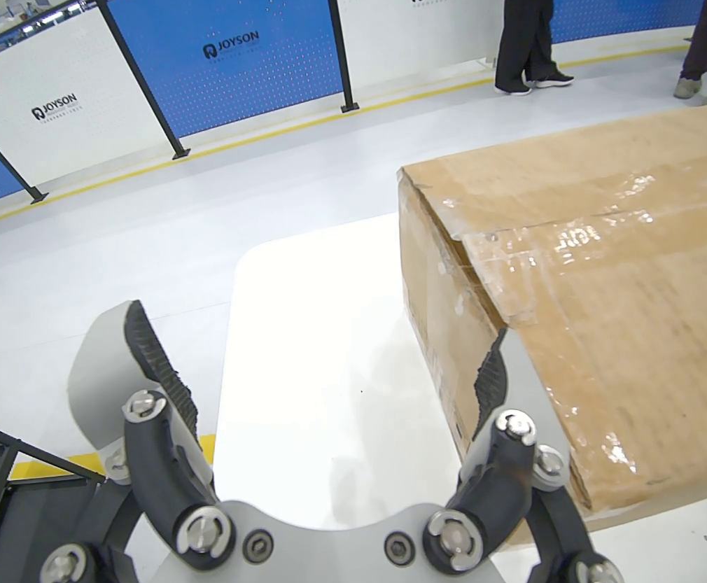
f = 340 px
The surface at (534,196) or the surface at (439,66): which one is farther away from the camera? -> The surface at (439,66).
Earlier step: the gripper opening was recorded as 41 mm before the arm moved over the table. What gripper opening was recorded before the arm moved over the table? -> The recorded gripper opening was 41 mm.
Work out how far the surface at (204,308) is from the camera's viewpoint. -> About 145 cm.
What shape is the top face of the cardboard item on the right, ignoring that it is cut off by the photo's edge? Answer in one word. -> Rectangular
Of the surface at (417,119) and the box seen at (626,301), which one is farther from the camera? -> The surface at (417,119).
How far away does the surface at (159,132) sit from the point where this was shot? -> About 269 cm.
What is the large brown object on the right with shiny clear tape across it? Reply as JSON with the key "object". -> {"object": "cardboard box"}
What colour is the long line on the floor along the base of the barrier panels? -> Yellow
